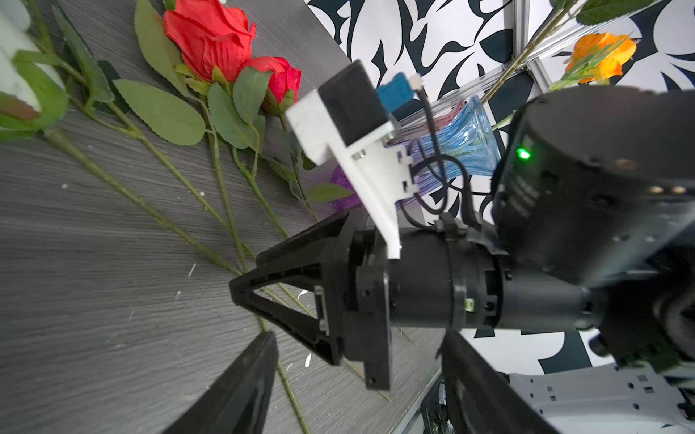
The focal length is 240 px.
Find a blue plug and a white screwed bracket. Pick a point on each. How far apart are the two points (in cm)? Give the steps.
Blue plug: pixel (395, 93), depth ≈ 12.1 cm
White screwed bracket: pixel (372, 176), depth ≈ 13.1 cm
Difference in the image plane ≈ 3.9 cm
Depth difference = 13.1 - 12.1 = 1.0 cm
Straight-line distance = sqrt(difference in the image plane^2 + depth difference^2) = sqrt(3.9^2 + 1.0^2) = 4.0 cm
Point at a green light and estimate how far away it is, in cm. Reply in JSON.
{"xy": [522, 154], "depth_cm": 9.3}
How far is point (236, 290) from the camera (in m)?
0.153
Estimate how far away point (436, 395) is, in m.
0.452
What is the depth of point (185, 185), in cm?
19.4
